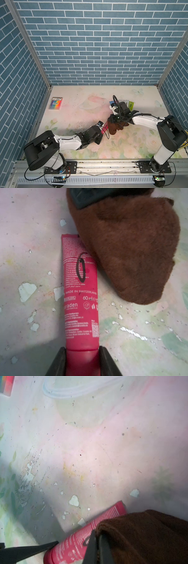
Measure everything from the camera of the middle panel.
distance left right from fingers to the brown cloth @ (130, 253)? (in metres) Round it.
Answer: The side offset from the fingertips to the brown cloth @ (130, 253) works out to 0.04 metres right.
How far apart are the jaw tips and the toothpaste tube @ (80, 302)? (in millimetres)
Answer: From the fingertips, the distance to the toothpaste tube @ (80, 302) comes to 38 millimetres.
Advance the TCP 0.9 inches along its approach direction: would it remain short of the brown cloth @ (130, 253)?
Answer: yep
